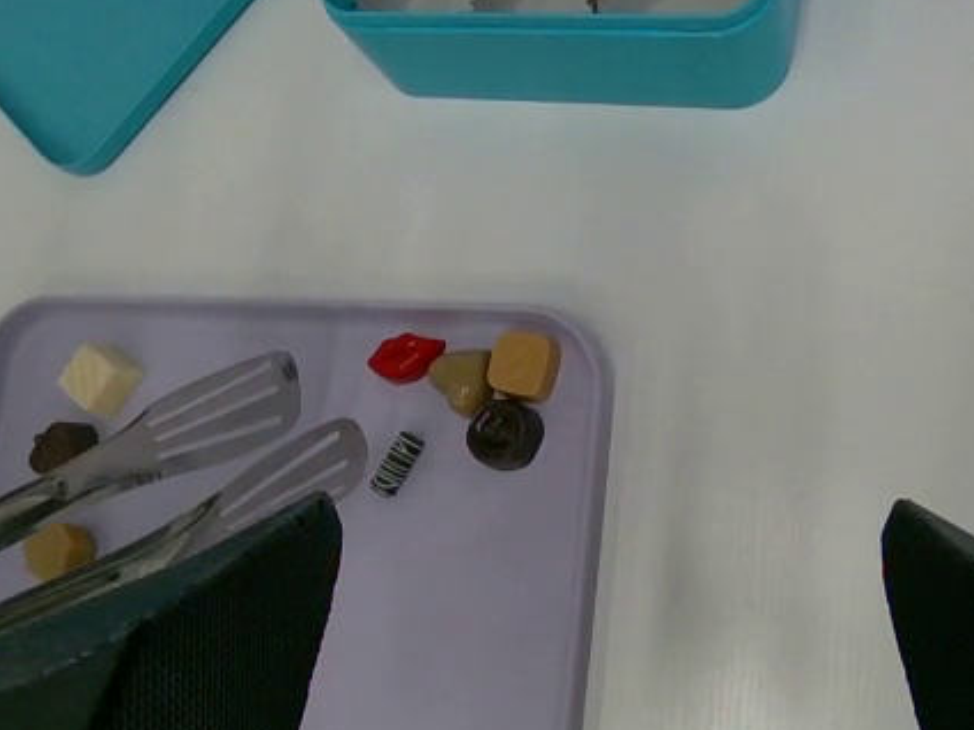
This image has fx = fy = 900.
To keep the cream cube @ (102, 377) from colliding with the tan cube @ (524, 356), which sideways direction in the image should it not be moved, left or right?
right

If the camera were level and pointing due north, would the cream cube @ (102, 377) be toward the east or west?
west

